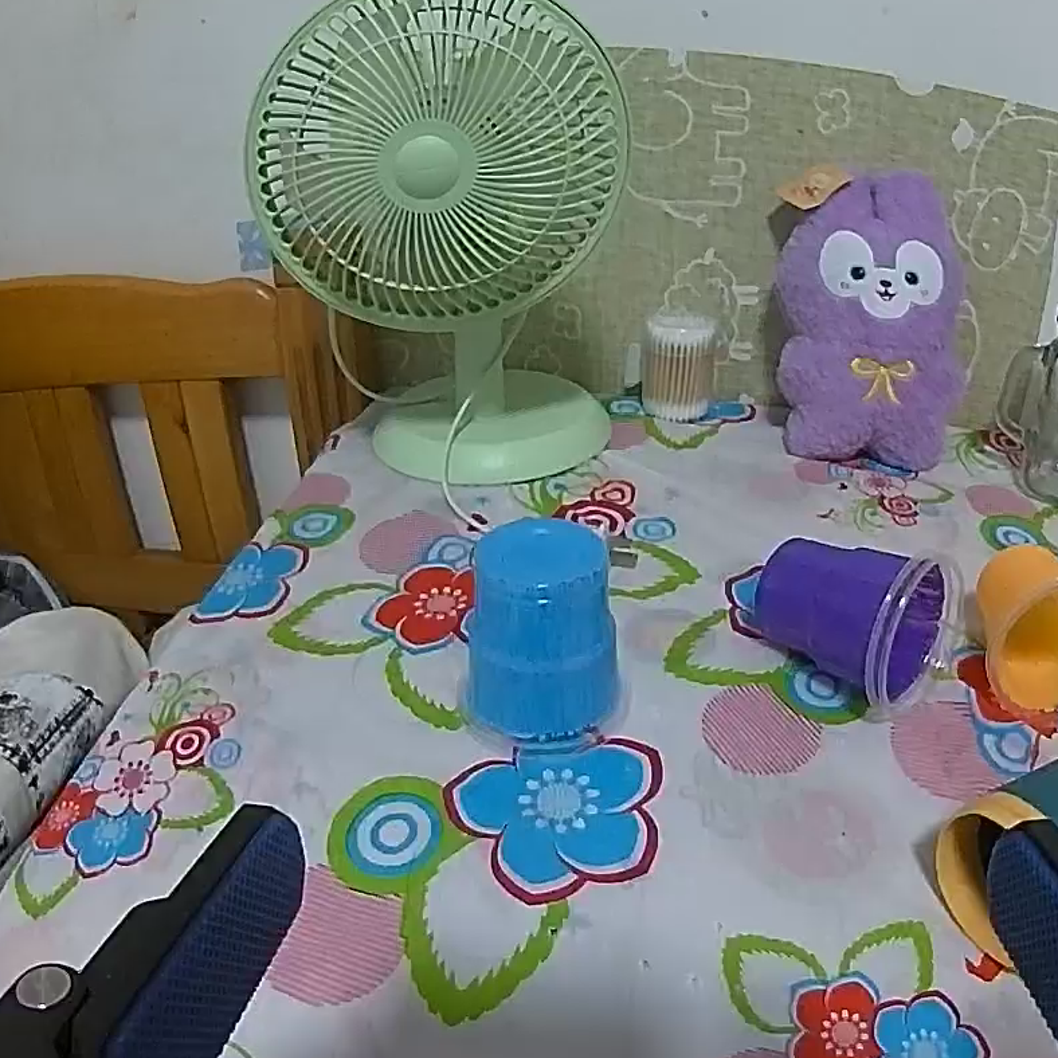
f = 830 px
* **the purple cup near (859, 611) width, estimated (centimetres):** 5.9
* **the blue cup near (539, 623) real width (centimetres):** 5.9
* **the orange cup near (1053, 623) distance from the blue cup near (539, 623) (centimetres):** 25.5
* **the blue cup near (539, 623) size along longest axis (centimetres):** 9.1
